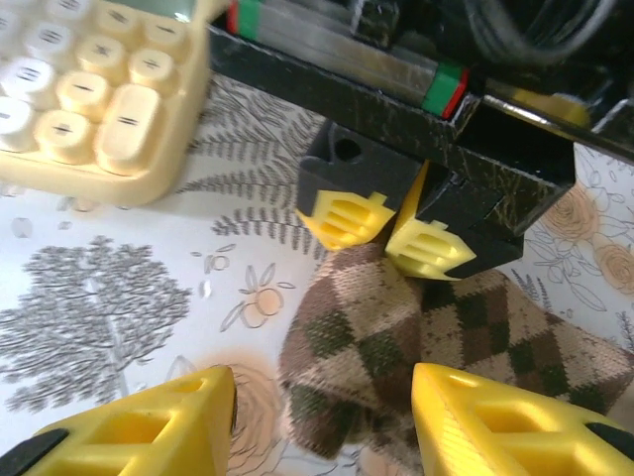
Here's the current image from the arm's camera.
What's the horizontal offset of the calculator from the tool tip in this view?
=> left: 81 mm
Please say if the brown-and-tan argyle sock is on the left or right of the tool.
=> right
How far ahead along the tool axis is the brown-and-tan argyle sock from the TCP?
=> 23 mm
